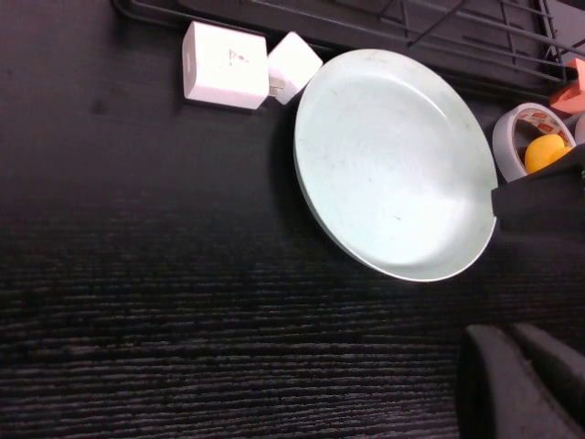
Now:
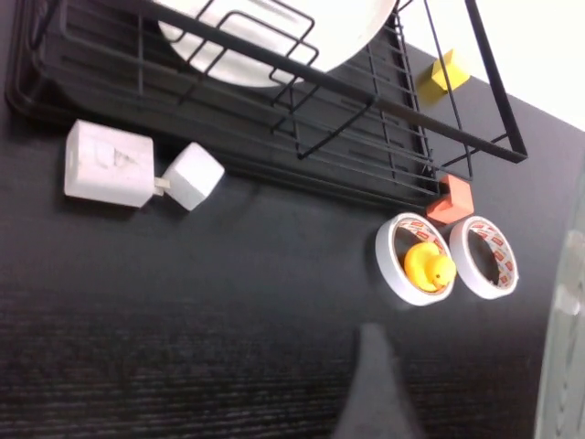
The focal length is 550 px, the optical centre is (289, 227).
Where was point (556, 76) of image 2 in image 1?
out of view
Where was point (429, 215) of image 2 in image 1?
[552, 105]
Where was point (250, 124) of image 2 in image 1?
[355, 13]
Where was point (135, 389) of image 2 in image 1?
[255, 282]
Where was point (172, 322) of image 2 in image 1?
[284, 220]
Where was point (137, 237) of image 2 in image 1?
[246, 137]
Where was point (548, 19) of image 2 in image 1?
out of view
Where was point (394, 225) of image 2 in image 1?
[513, 118]
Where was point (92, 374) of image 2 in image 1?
[215, 268]
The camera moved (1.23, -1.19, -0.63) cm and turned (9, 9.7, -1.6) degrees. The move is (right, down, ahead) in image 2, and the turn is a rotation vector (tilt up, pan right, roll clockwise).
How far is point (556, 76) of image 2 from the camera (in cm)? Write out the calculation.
Match in image 1: out of view, so can't triangulate
Estimated depth ≈ 93.2 cm
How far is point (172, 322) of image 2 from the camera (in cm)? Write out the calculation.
Match in image 1: (284, 220)
Lens distortion: small
Corrected for the turn = (284, 220) rotated by (-9, -9.7, 1.6) degrees = (188, 306)
Shift in x = 188 − 172 = 16 px
Pixels from centre = 188 − 289 = -101 px
Depth = (focal length × move right − pixels from centre × move ahead) / shift = (550 × 1.23 − (-101) × (-0.63)) / 16 = (676.5 − 63.63) / 16 = 612.87 / 16 = 38.3 cm
